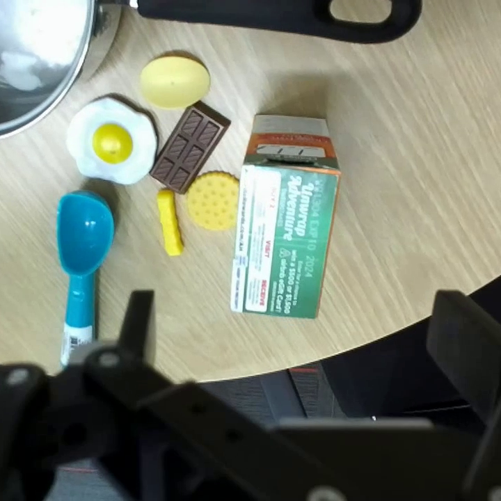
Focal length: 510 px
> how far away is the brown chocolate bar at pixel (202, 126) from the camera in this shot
Looks like 36.5 centimeters.
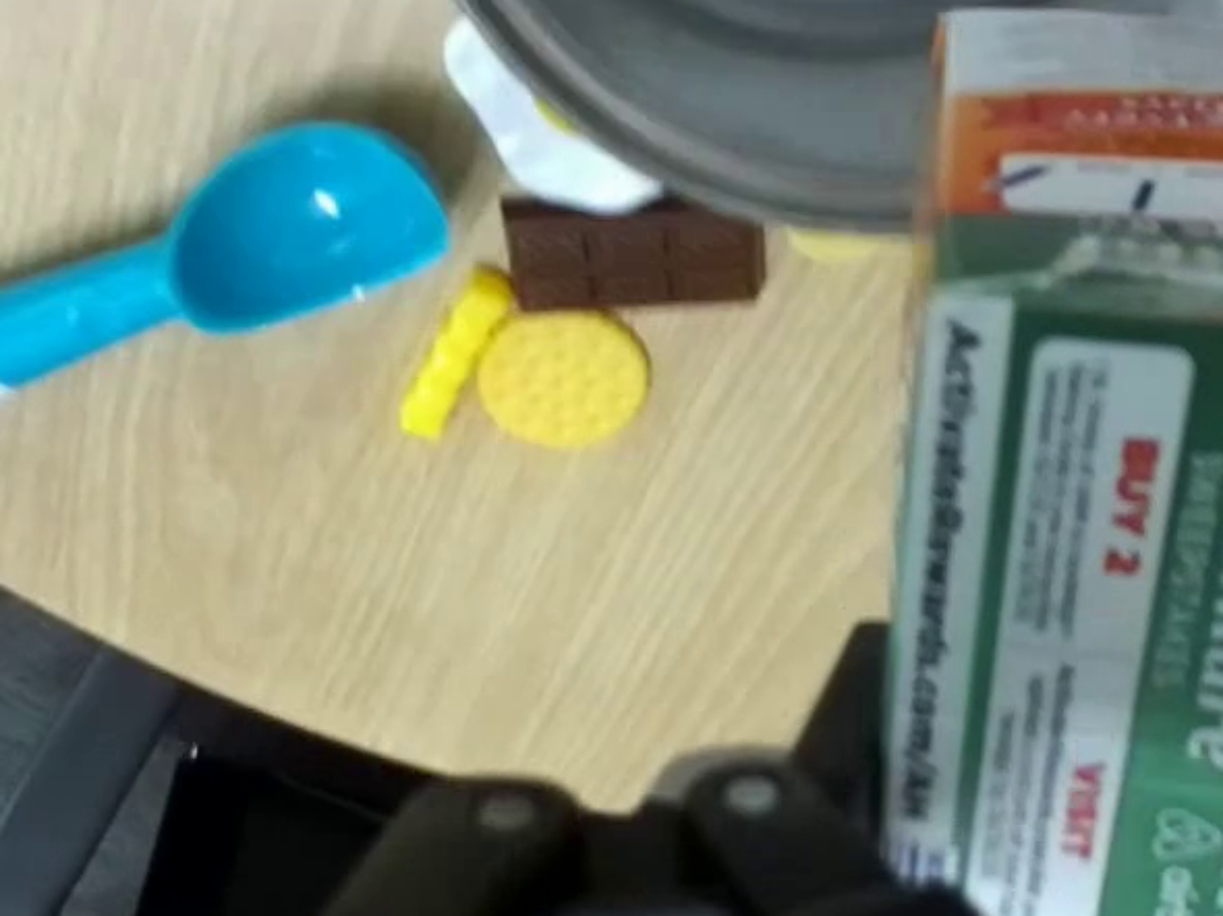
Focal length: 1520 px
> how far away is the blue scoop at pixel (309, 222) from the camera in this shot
Looks like 37.6 centimeters.
